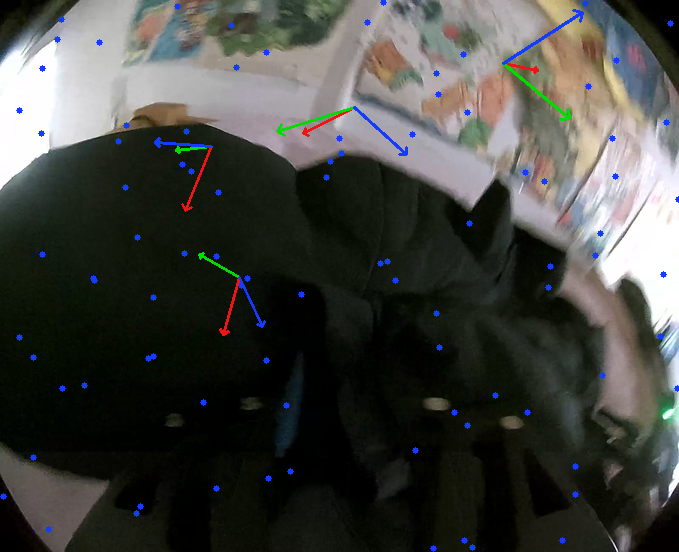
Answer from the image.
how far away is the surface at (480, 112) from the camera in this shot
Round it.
About 33 centimeters from the camera.
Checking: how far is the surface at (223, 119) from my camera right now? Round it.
Around 38 centimeters.
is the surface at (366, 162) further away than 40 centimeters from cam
no
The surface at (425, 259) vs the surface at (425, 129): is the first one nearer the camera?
yes
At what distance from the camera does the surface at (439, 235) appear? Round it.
I'd say 24 centimeters.
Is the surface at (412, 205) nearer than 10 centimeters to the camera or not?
no
